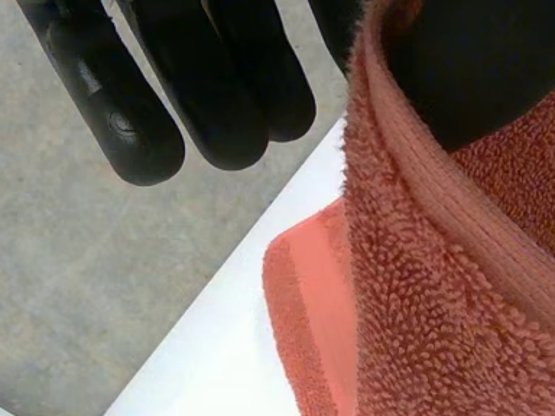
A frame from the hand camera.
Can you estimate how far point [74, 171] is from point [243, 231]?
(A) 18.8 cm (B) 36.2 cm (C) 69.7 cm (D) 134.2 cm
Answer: A
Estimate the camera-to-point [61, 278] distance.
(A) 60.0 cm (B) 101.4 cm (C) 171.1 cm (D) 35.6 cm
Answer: A
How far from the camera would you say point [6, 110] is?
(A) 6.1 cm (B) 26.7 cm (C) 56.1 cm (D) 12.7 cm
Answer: C
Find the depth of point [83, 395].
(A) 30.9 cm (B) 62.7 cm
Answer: B
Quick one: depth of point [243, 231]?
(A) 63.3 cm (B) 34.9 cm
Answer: A
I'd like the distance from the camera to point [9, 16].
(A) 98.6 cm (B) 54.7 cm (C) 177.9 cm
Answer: B
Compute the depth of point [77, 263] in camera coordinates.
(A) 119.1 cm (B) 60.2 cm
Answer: B
